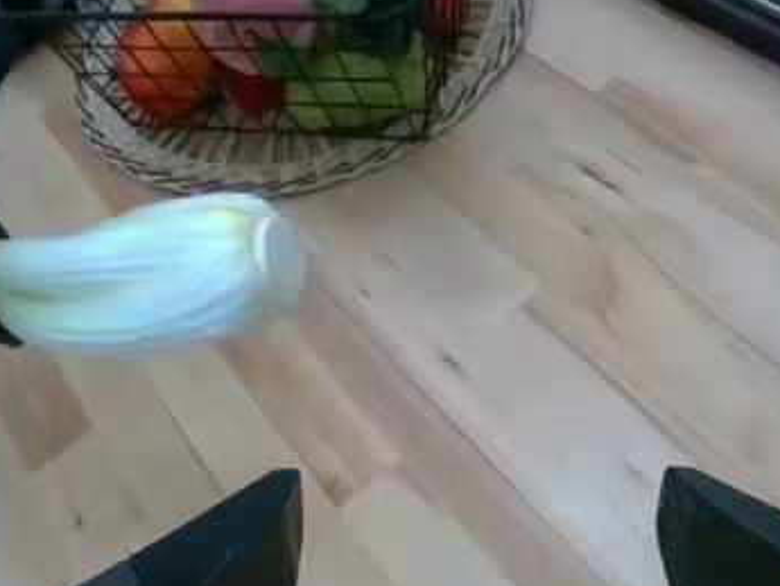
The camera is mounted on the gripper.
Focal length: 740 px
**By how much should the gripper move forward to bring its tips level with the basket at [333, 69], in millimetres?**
The basket at [333, 69] is 394 mm ahead.

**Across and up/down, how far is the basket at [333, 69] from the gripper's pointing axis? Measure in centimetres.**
Move 6 cm to the left and 7 cm up.

